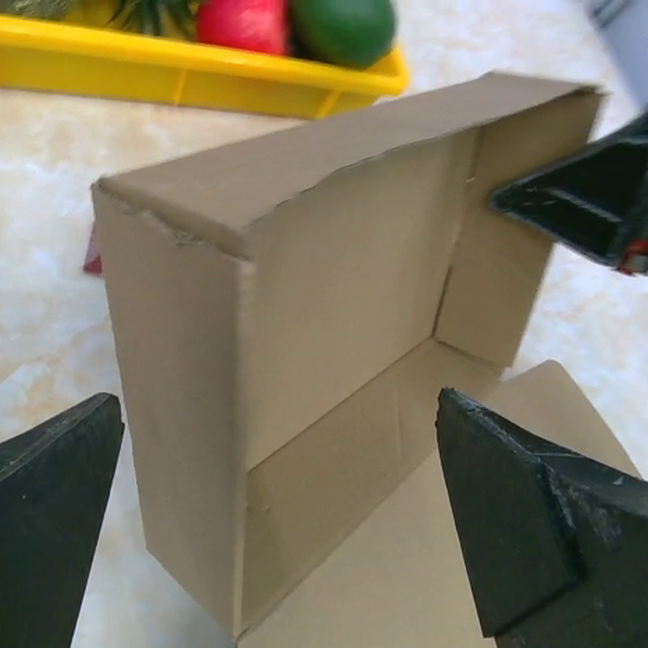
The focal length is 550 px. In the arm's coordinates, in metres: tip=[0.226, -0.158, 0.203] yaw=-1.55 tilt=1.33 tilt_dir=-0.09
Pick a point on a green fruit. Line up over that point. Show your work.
Green fruit: pixel (351, 34)
Going straight down, the gripper lands at: (152, 499)
Offset right in the picture ≈ 0.092 m
Offset up in the picture ≈ 0.311 m
Picture right, in the arm's axes = (cos(yaw), sin(yaw)) = (cos(-1.55), sin(-1.55)) = (0.021, -1.000)
Picture up, in the arm's axes = (-sin(yaw), cos(yaw)) = (1.000, 0.021)
Move = offset right * picture right + offset up * picture up = 0.092 * (0.021, -1.000) + 0.311 * (1.000, 0.021) = (0.313, -0.085) m
Target = tip + move = (0.226, -0.158) + (0.313, -0.085) = (0.539, -0.243) m
Length of the move = sqrt(0.313^2 + (-0.085)^2) = 0.324 m
Lined up before moving (within 0.02 m)? 0.324 >= 0.02, so no
